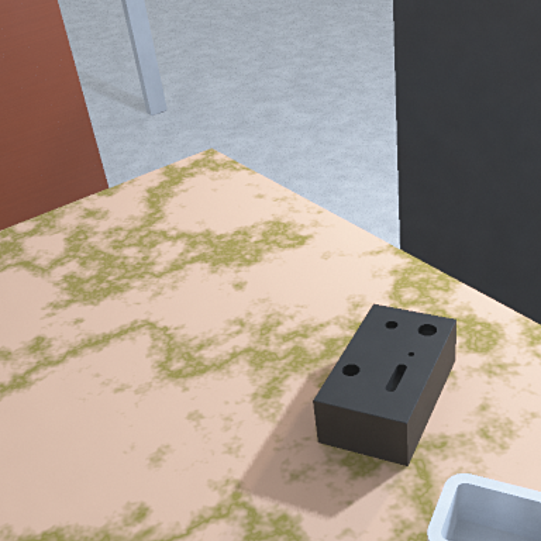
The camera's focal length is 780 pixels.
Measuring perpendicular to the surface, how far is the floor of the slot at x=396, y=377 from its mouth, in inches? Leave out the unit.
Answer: 0.4
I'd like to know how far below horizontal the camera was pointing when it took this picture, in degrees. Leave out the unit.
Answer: 33
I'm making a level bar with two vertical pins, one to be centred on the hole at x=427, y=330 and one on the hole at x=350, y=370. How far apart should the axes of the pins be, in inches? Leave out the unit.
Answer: 3.0
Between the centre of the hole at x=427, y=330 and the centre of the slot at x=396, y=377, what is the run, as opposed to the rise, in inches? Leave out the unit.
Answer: 2.4
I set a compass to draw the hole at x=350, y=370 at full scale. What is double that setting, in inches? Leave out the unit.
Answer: 0.6
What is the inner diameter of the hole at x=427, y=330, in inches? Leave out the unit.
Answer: 0.6
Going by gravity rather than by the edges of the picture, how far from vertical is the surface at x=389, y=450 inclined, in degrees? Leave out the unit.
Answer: 0
